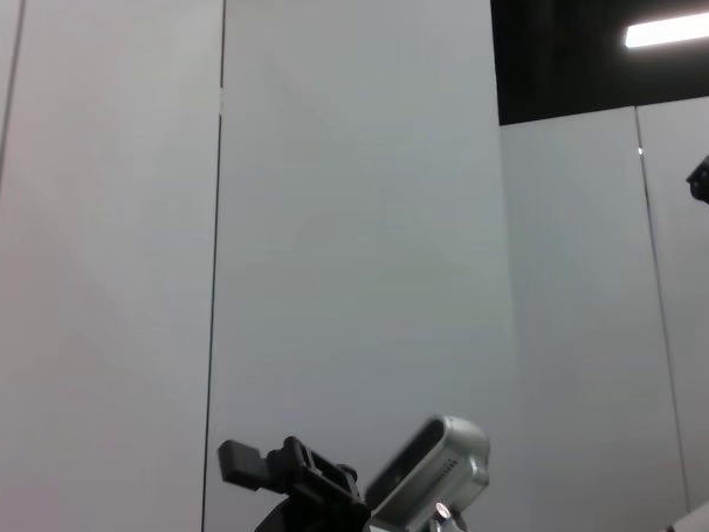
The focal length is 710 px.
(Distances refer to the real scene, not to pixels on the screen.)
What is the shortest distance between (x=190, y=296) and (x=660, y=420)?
96.0 cm

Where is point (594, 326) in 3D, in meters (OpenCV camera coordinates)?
(0.480, 0.122, 1.436)

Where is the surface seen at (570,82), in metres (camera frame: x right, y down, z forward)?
(1.383, -1.180, 4.612)

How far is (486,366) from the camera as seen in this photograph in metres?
0.875

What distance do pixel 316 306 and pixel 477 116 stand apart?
34.6 cm

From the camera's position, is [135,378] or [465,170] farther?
[465,170]

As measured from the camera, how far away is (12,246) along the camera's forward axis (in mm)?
582

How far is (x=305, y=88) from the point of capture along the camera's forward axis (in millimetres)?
1019

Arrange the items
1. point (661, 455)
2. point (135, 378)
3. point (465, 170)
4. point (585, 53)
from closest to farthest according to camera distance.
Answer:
1. point (135, 378)
2. point (465, 170)
3. point (661, 455)
4. point (585, 53)

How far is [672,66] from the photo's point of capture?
4.124 metres

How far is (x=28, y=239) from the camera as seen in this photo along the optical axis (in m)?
0.601

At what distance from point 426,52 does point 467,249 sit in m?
0.305

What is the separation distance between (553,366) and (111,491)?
98.4 cm

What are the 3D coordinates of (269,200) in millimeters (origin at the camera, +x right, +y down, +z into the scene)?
(-115, -89, 967)

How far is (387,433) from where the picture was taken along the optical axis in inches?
33.81

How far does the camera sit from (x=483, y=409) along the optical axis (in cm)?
85.9

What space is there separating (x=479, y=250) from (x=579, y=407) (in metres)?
0.629

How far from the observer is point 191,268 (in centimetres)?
88.1

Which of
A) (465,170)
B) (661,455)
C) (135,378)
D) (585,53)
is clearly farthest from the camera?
(585,53)

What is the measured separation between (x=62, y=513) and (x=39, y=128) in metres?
0.333

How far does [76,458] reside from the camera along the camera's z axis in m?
0.632
